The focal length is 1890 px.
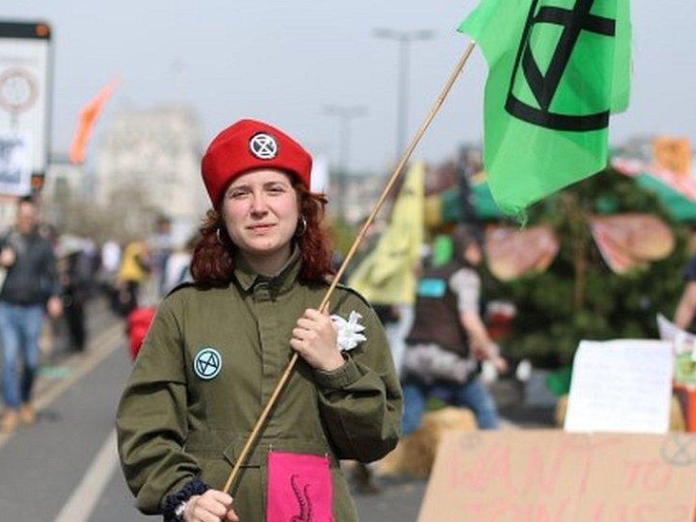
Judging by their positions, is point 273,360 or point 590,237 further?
point 590,237

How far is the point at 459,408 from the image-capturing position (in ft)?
40.4

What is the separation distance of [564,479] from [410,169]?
34.4 ft

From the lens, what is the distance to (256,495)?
13.0 ft

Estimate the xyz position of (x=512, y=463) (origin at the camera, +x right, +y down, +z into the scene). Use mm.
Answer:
(579, 711, 6631)

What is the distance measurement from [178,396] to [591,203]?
1347cm

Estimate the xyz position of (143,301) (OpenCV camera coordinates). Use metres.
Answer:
(-2.84, 0.57, 26.28)

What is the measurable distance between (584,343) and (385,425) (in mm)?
3296

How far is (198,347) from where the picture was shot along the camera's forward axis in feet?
13.1

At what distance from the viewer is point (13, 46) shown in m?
21.1

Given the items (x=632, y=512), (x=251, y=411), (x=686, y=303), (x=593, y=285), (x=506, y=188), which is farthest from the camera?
(x=593, y=285)

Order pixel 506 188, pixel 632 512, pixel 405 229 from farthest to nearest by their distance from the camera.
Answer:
pixel 405 229 → pixel 632 512 → pixel 506 188

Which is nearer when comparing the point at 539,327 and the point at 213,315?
the point at 213,315

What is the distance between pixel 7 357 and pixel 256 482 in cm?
1101

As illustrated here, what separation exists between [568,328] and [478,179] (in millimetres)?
5935

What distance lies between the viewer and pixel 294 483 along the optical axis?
13.0 ft

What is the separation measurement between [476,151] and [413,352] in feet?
98.3

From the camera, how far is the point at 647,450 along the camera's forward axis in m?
6.50

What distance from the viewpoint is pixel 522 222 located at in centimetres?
475

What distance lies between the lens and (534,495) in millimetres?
6505

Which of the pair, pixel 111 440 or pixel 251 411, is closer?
pixel 251 411

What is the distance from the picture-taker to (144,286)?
86.2 ft

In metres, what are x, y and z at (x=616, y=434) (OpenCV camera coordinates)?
(0.94, 0.61, 6.63)
